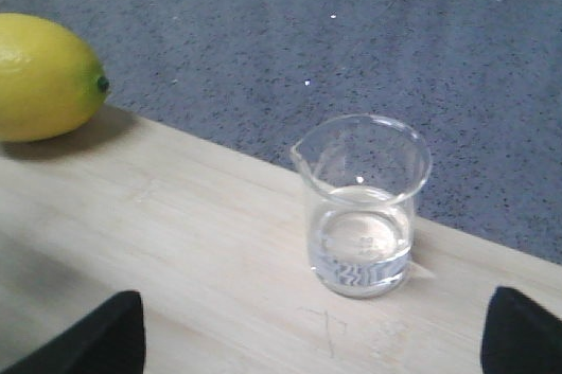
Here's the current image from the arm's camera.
The left/right gap between the gripper fingers and the lemon measures 13.2 cm to the left.
On the wrist cam picture, the lemon is away from where the fingers aim, vertically, by 2.8 cm up.
The forward distance from the fingertips along the approach axis to the lemon is 15.6 cm.
